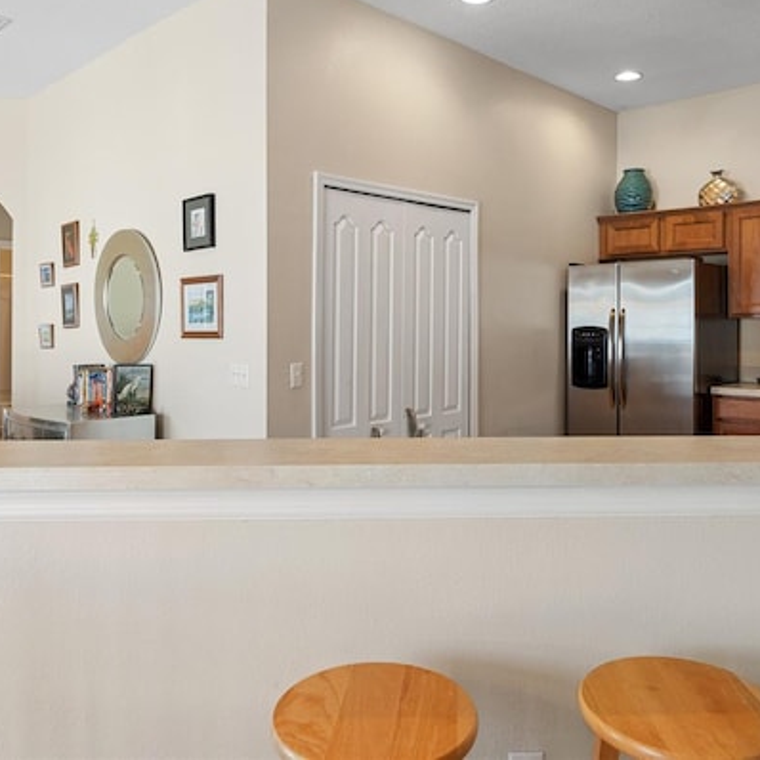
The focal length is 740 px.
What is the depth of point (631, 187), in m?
5.18
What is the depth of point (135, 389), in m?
3.91
